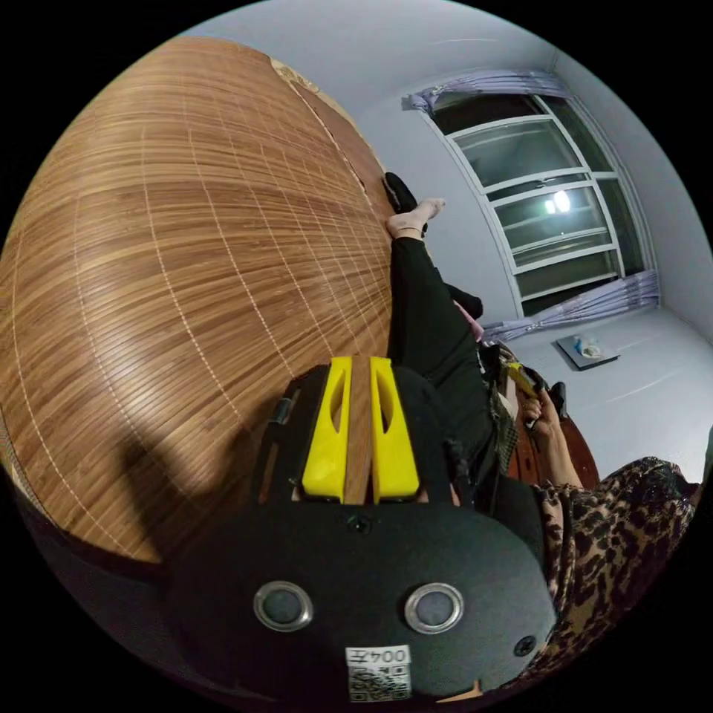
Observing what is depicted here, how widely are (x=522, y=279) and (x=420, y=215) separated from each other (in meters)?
1.992

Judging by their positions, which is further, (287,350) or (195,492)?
(287,350)

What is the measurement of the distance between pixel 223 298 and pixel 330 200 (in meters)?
0.373

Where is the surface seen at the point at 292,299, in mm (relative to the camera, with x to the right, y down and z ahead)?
(-84, -79, 248)

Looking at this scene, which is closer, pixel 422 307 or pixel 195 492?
pixel 195 492

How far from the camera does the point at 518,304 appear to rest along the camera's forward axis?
1.878 metres

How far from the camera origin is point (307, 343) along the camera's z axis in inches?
10.00

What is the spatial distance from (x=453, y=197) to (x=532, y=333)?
1683mm

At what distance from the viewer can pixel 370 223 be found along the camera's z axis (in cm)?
54.7

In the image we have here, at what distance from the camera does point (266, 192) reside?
0.233 meters

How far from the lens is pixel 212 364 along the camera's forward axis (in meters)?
0.153

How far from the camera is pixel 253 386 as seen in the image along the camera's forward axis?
18.3 cm

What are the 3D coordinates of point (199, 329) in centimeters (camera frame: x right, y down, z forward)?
(-13.7, -2.9, 14.7)

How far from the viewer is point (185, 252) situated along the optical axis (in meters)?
0.138

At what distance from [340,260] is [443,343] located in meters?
0.276

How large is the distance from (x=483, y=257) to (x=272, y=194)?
2.277 meters

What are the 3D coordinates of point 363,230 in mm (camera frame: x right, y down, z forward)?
(11, -348, 488)

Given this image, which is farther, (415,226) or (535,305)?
(535,305)

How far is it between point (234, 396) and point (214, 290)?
0.102 m

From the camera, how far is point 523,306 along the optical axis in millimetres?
1898

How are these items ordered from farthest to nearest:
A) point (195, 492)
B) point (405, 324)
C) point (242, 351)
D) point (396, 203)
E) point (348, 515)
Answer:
1. point (396, 203)
2. point (405, 324)
3. point (242, 351)
4. point (195, 492)
5. point (348, 515)

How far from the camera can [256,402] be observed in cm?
18.1

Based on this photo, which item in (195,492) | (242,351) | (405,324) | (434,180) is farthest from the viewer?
(434,180)
